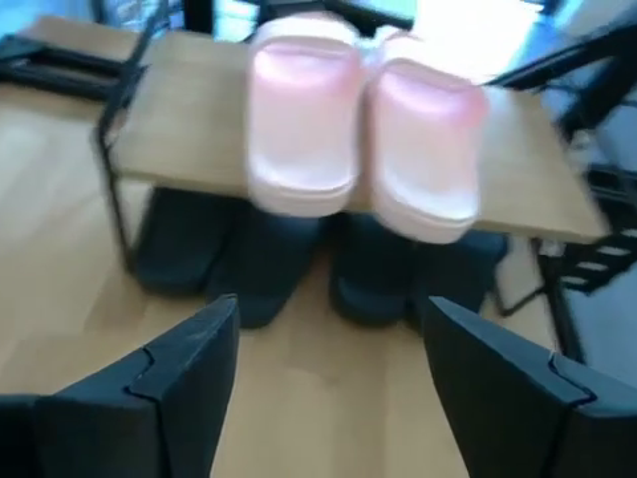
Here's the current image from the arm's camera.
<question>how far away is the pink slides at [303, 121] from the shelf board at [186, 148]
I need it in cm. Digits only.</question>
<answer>9.4</answer>
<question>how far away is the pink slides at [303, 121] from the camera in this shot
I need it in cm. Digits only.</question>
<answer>33.5</answer>
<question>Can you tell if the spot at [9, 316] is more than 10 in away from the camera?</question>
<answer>yes</answer>
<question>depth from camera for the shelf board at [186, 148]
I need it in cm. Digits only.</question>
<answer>33.2</answer>
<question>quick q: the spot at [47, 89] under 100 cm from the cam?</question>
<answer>yes</answer>
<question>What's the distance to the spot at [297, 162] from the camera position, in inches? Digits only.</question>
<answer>12.1</answer>
